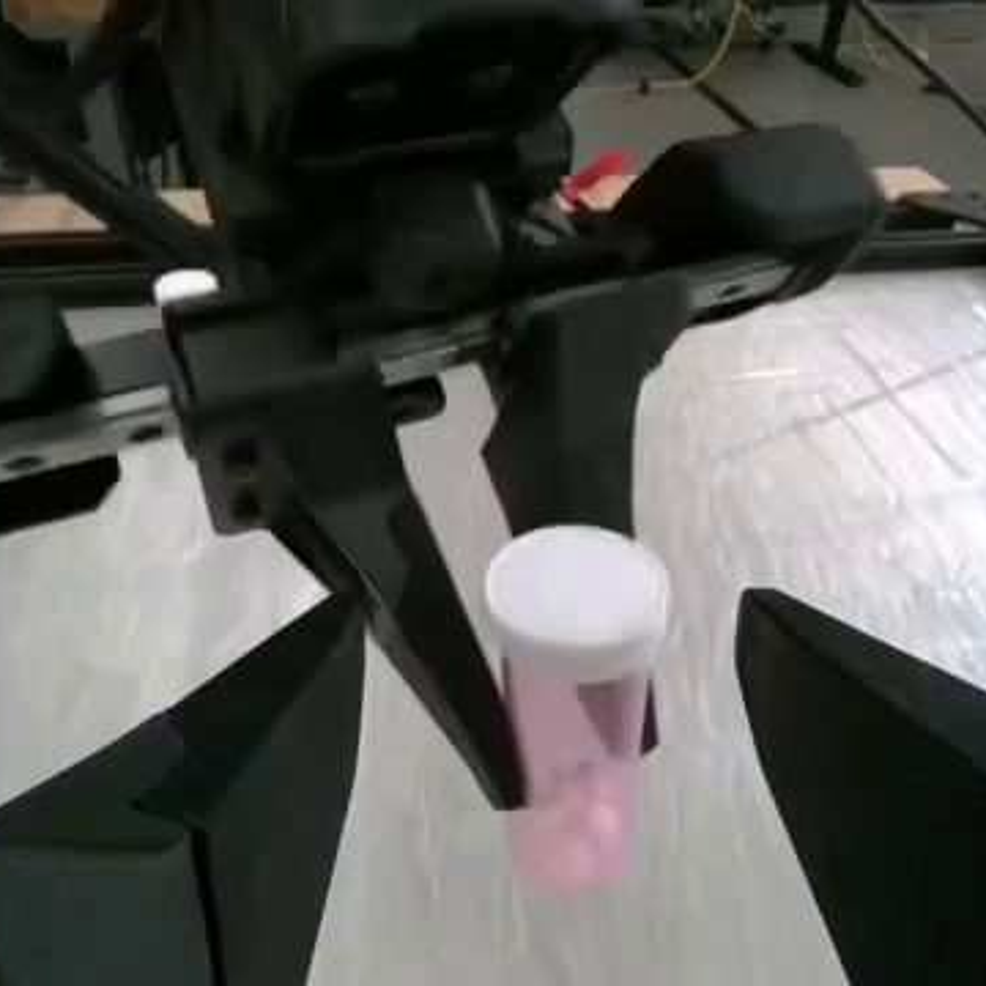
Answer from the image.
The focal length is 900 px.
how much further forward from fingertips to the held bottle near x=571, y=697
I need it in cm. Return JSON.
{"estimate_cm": 1.0}
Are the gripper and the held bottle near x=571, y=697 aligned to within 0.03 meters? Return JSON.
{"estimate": true}
